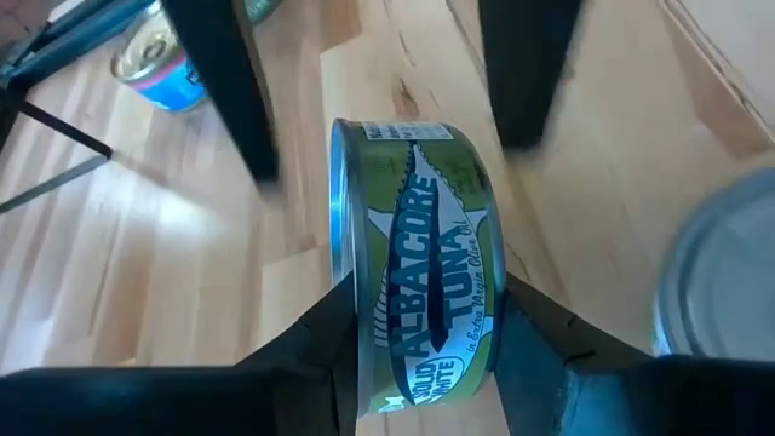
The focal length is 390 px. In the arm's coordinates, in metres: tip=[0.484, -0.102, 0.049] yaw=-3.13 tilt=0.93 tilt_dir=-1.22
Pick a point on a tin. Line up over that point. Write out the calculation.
Tin: pixel (415, 225)
Spot straight below the gripper: (426, 289)
Error right in the picture ≈ 0.009 m, after correcting for the viewing angle (in raw pixels, the point is left of the landing spot)
Error up in the picture ≈ 0.002 m
Picture right, in the arm's axes = (cos(yaw), sin(yaw)) = (cos(-3.13), sin(-3.13)) = (-1.000, -0.012)
Picture up, in the arm's axes = (-sin(yaw), cos(yaw)) = (0.012, -1.000)
Move = error right * picture right + error up * picture up = 0.009 * (-1.000, -0.012) + 0.002 * (0.012, -1.000) = (-0.009, -0.002) m
New position = tip + move = (0.484, -0.102) + (-0.009, -0.002) = (0.475, -0.104) m
Distance to move = sqrt((-0.009)^2 + (-0.002)^2) = 0.009 m
Lined up to begin with (within 0.02 m)? 0.009 < 0.02, so yes
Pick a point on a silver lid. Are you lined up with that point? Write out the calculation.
Silver lid: pixel (717, 290)
Spot straight below the gripper: (426, 289)
Error right in the picture ≈ 0.071 m
Error up in the picture ≈ -0.004 m
Picture right, in the arm's axes = (cos(yaw), sin(yaw)) = (cos(-3.13), sin(-3.13)) = (-1.000, -0.012)
Picture up, in the arm's axes = (-sin(yaw), cos(yaw)) = (0.012, -1.000)
Move = error right * picture right + error up * picture up = 0.071 * (-1.000, -0.012) + (-0.004) * (0.012, -1.000) = (-0.071, 0.003) m
New position = tip + move = (0.484, -0.102) + (-0.071, 0.003) = (0.413, -0.099) m
Distance to move = sqrt((-0.071)^2 + 0.003^2) = 0.071 m
Lined up (within 0.02 m)? 0.071 >= 0.02, so no
